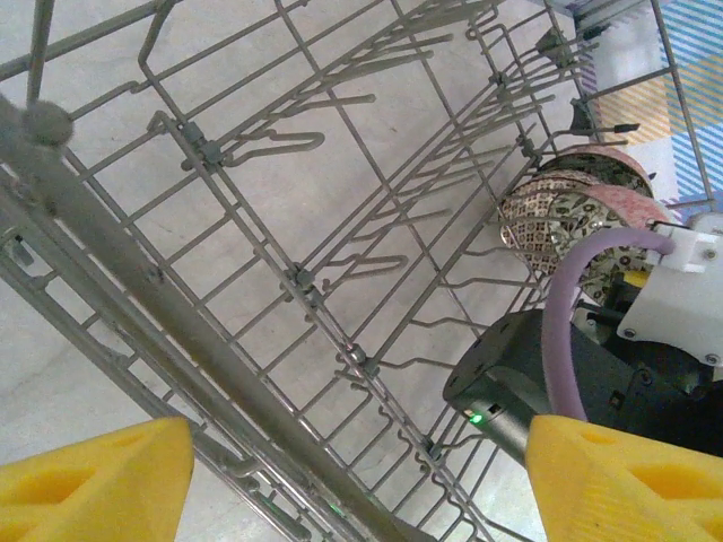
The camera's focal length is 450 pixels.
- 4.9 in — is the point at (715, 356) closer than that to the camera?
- no
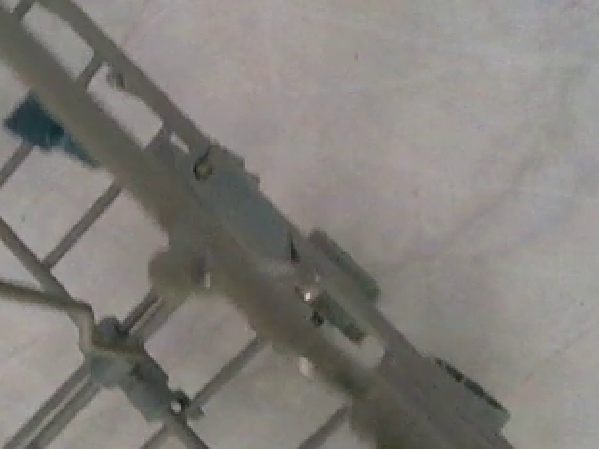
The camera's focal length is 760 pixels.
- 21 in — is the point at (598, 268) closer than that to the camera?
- yes
